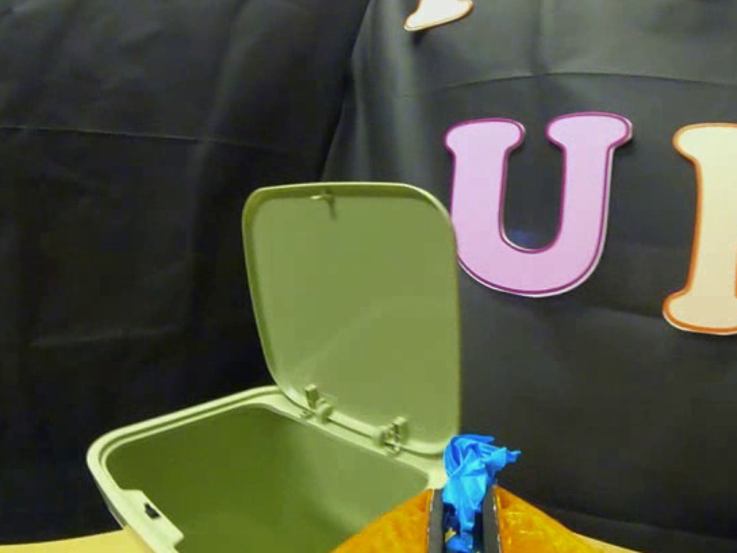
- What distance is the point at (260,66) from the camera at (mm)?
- 838 mm
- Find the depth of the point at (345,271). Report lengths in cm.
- 27.4 cm
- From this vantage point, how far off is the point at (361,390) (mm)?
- 289 mm
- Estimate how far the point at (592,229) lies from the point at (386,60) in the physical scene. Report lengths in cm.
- 60.8 cm
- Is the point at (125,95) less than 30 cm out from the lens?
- no
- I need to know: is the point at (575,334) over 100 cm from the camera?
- no
